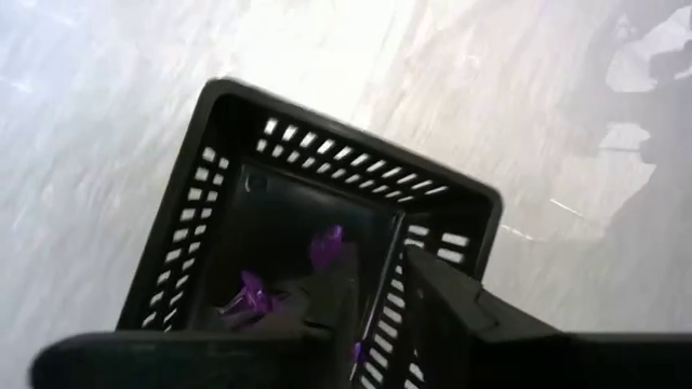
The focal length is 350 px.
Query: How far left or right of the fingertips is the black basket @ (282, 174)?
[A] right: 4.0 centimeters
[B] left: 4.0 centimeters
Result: B
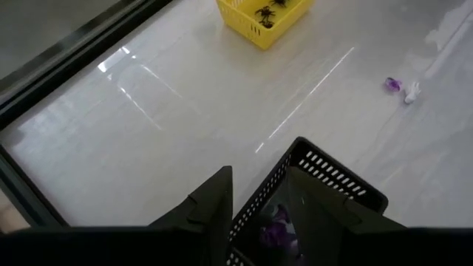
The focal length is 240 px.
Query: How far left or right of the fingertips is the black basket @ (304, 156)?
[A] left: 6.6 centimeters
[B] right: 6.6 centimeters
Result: B
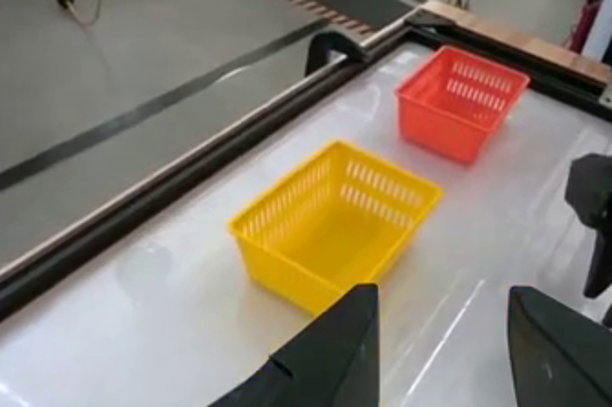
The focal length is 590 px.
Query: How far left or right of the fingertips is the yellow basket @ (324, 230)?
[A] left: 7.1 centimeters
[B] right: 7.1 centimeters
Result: A
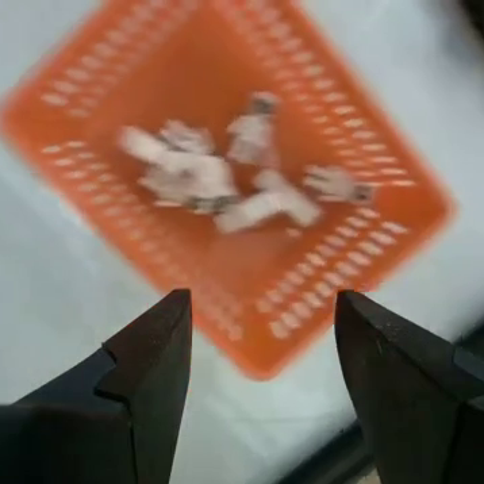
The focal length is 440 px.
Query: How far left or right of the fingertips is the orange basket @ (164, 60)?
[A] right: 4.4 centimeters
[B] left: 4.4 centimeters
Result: B
